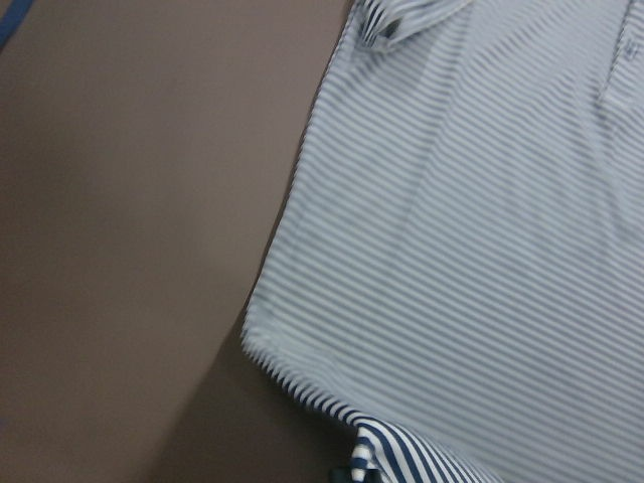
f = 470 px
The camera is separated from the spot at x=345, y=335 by 11.9in.
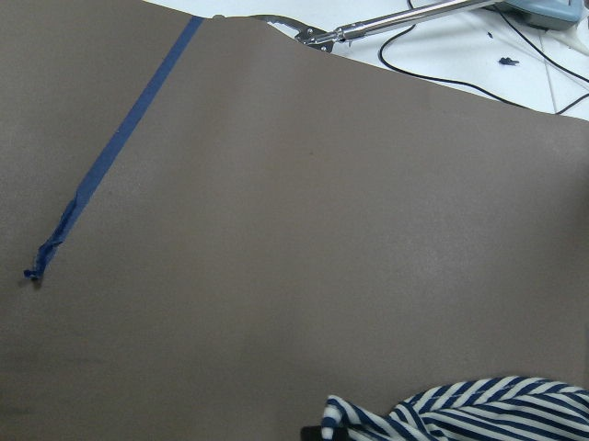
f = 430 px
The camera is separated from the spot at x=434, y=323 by 9.3in.
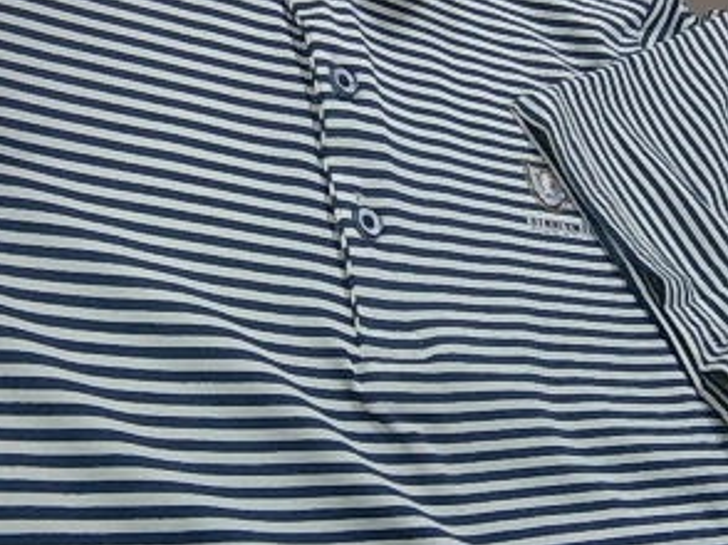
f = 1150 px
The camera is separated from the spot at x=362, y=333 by 13.6in.
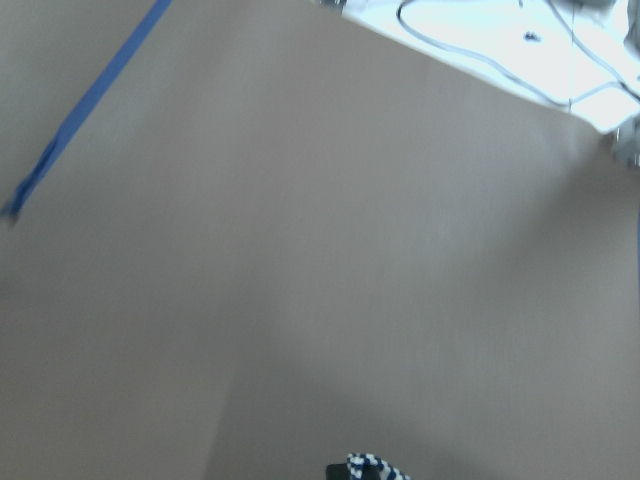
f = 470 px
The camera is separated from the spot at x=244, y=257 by 10.6in.
